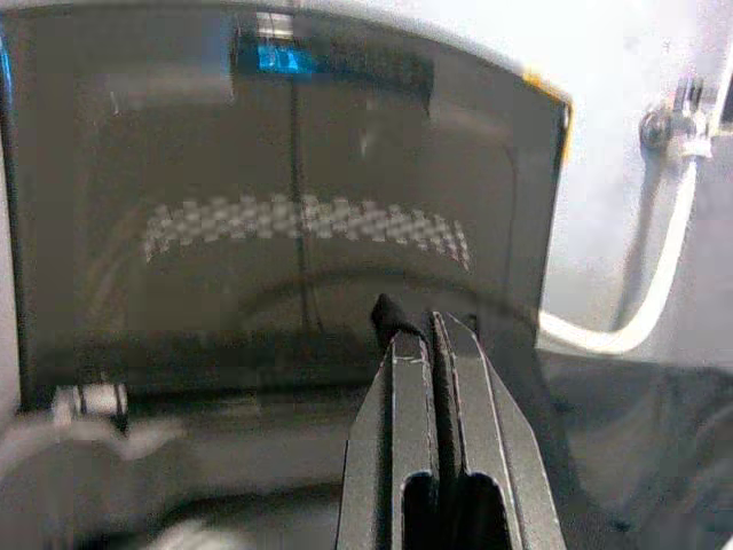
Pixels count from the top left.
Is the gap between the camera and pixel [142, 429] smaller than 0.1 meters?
No.
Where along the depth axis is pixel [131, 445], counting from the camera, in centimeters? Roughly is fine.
It's roughly 34 centimeters from the lens.
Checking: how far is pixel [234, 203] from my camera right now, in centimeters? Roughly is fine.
36 centimeters or so.
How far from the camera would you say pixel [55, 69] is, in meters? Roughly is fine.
I'd say 0.30 meters.
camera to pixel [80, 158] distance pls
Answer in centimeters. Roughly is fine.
The depth is 32 centimeters.
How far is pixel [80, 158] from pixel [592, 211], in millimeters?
About 583 millimeters.
